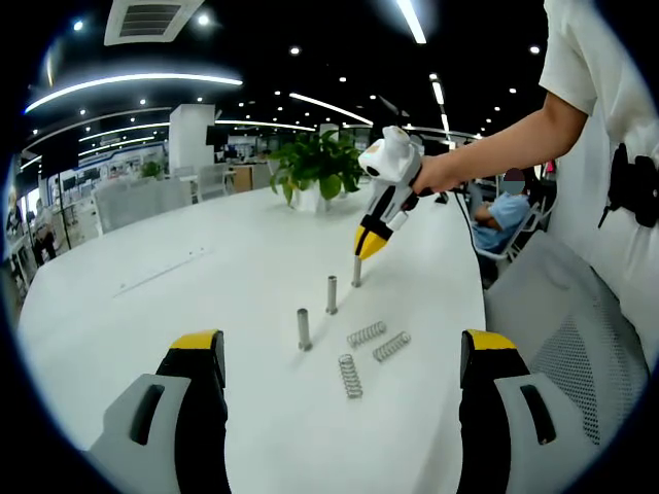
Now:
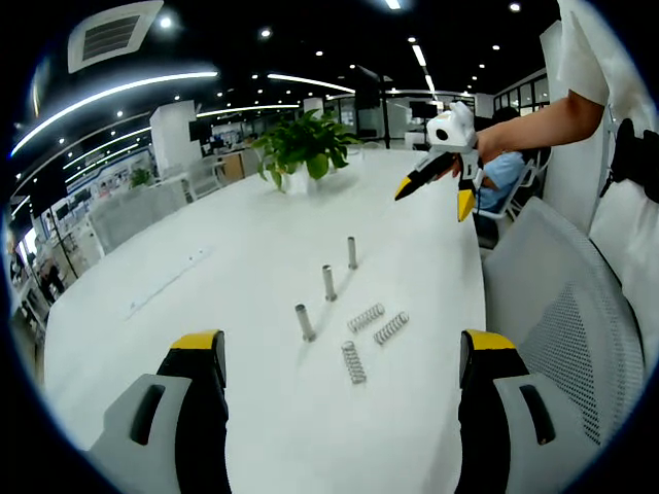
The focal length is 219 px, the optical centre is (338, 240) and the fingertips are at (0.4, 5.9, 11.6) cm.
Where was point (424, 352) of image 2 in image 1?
[423, 372]
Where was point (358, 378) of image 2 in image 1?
[354, 392]
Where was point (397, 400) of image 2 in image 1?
[394, 418]
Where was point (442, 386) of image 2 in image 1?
[437, 398]
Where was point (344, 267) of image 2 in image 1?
[347, 283]
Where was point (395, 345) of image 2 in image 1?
[394, 363]
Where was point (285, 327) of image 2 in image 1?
[282, 333]
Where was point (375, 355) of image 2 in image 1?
[373, 371]
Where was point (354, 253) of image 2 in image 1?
[359, 272]
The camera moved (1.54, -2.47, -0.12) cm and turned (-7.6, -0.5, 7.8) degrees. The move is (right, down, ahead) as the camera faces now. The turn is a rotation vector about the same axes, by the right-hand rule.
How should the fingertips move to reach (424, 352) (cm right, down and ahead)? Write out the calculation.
In image 1: (423, 372)
Lens distortion: too large to triangulate
Estimated depth ~ 21.9 cm
Right of the camera ~ 10.2 cm
Down from the camera ~ 13.2 cm
From the fingertips = (right, down, depth) - fingertips = (10.2, 13.2, 21.9) - (0.4, 5.9, 11.6) = (9.8, 7.3, 10.3) cm
Would closing now pinch that exact spot? no
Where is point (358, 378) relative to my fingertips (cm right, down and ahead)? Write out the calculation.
In image 1: (354, 392)
Lens distortion: too large to triangulate
Estimated depth ~ 20.3 cm
Right of the camera ~ 2.1 cm
Down from the camera ~ 14.9 cm
From the fingertips = (right, down, depth) - fingertips = (2.1, 14.9, 20.3) - (0.4, 5.9, 11.6) = (1.7, 9.0, 8.7) cm
Would closing now pinch that exact spot? no
